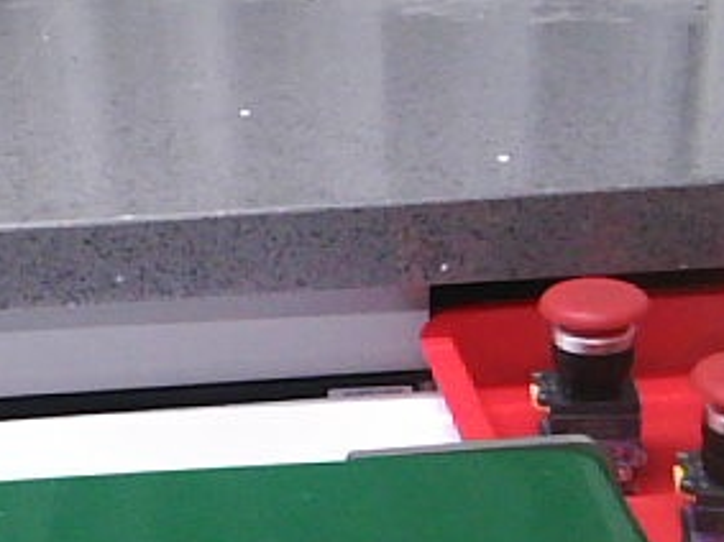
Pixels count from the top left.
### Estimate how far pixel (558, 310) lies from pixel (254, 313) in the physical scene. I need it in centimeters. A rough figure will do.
15 cm

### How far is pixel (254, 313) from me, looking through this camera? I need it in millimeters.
555 mm

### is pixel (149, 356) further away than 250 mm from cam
yep

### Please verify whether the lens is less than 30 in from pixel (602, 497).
yep

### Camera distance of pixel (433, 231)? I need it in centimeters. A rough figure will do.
53 cm

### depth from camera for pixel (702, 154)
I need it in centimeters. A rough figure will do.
57 cm

